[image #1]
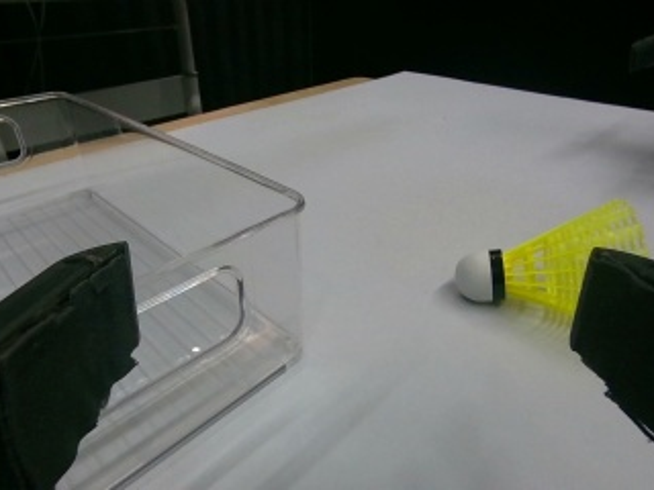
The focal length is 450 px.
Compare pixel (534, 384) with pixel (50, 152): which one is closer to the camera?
pixel (534, 384)
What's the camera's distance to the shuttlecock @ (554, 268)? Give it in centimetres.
~21.9 centimetres
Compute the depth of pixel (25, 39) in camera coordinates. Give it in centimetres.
~104.2 centimetres
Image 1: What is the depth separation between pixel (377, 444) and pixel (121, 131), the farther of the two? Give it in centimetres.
~9.6 centimetres
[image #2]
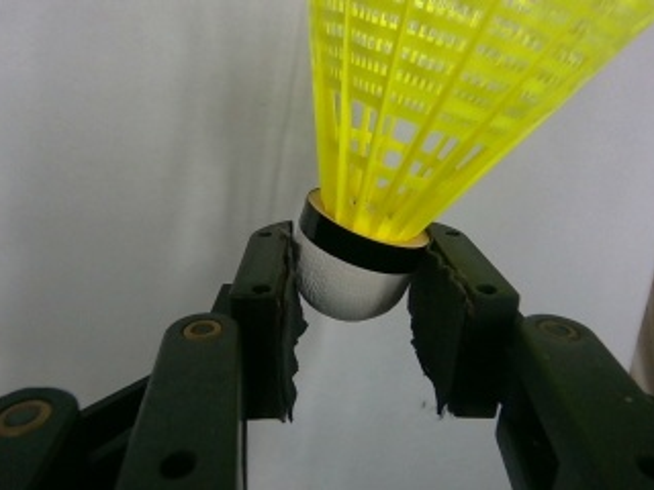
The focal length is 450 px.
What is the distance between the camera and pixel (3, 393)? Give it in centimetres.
~14.2 centimetres
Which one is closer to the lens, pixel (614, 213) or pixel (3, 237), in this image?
pixel (3, 237)
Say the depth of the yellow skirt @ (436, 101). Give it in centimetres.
~6.8 centimetres
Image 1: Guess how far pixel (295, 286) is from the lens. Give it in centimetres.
~17.7 centimetres
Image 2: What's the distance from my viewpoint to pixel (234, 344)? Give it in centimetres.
~6.7 centimetres
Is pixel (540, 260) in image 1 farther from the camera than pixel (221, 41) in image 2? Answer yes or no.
yes
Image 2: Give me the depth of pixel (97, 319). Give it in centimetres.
~14.3 centimetres
